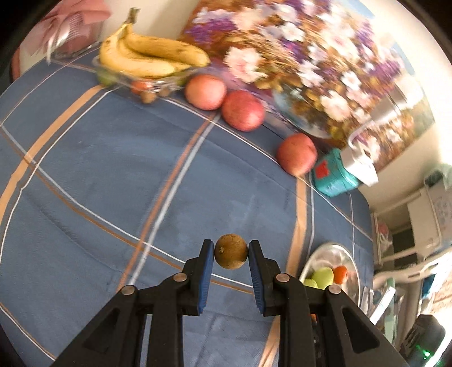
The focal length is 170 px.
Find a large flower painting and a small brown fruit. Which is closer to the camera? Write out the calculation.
Large flower painting: at (310, 65), depth ≈ 22.7 cm
Small brown fruit: at (231, 251), depth ≈ 11.5 cm
Depths: 11.5 < 22.7
Closer to the camera: small brown fruit
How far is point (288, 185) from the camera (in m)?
0.303
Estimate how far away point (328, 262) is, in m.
0.283
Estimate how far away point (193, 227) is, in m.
0.203
